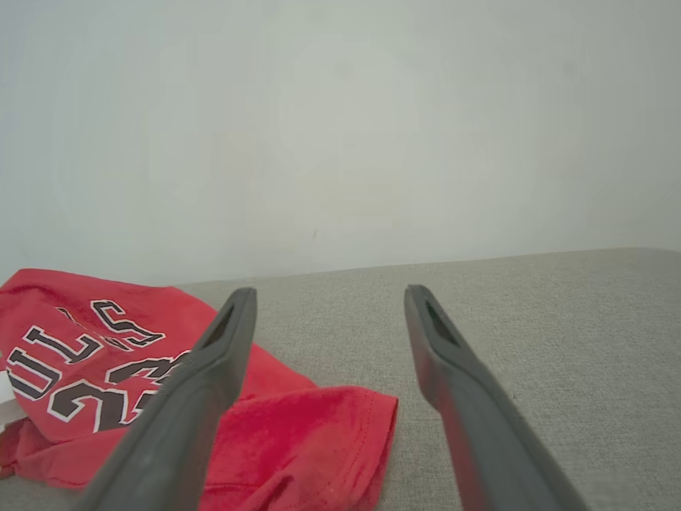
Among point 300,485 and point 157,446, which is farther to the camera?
point 300,485

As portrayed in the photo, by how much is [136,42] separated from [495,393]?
26.70 inches

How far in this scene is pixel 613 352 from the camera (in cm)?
25.9

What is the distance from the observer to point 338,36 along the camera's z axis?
525 millimetres

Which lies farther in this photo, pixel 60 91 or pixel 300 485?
pixel 60 91

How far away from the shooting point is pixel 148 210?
0.645m

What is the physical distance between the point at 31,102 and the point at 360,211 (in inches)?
22.09

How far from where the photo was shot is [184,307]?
0.355m

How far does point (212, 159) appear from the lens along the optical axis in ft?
1.971

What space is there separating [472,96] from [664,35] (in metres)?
0.245

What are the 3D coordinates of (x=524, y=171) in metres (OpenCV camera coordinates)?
(0.268, -0.122, 0.546)

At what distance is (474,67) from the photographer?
20.23 inches

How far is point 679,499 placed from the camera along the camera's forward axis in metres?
0.163

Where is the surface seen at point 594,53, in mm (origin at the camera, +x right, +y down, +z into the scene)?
(330, -262, 489)

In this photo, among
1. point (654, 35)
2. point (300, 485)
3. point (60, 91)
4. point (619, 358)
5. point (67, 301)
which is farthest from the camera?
point (60, 91)

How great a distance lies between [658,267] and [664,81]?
0.919ft

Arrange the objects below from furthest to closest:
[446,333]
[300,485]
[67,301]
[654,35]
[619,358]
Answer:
1. [654,35]
2. [67,301]
3. [619,358]
4. [300,485]
5. [446,333]

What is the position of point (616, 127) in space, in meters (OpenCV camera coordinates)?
(0.379, -0.175, 0.512)

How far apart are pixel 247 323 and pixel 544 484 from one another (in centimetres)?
7.3

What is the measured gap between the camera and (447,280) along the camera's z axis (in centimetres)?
39.7

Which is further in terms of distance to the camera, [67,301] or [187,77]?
[187,77]

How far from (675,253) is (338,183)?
0.443 meters

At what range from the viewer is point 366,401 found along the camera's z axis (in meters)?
0.195
